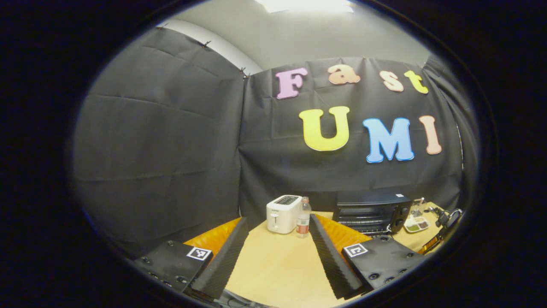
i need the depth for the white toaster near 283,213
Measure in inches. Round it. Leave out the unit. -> 23
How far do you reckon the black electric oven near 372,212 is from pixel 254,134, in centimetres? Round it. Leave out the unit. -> 101
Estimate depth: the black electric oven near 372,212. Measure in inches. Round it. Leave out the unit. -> 21
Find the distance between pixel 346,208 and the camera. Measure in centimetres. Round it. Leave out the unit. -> 47
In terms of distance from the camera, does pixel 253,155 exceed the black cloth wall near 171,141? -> yes
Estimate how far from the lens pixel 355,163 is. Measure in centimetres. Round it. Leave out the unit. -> 76
